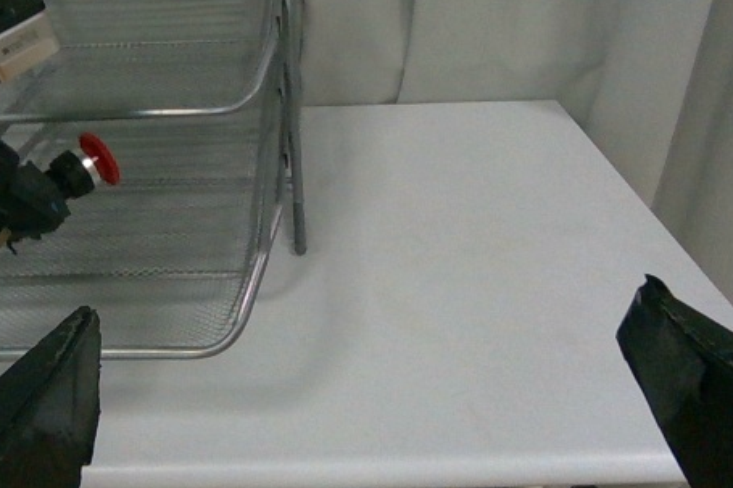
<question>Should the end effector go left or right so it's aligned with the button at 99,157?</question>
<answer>Going by the photo, left.</answer>
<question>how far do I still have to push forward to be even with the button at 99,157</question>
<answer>Something like 0.264 meters.</answer>
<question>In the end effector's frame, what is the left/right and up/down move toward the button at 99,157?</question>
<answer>The gripper should go 0.121 meters left and 0.121 meters down.</answer>
